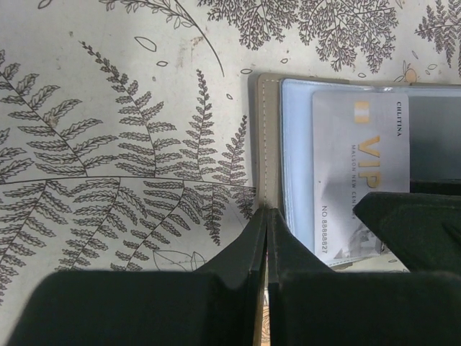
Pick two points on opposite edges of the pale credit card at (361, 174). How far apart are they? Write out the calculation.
Real size ≈ 8.8 cm
Endpoints: (360, 92), (362, 257)
Size in the image = √((362 − 360)² + (257 − 92)²) = 165 px
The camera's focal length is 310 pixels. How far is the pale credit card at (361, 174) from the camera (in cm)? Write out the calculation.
Distance = focal length × real size ÷ size in the image = 310 × 8.8 ÷ 165 = 16.5 cm
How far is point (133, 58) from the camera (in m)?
0.12
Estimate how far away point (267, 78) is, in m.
0.15
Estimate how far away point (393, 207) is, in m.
0.13
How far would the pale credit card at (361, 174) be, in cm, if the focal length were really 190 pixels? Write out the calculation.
Distance = focal length × real size ÷ size in the image = 190 × 8.8 ÷ 165 = 10.1 cm
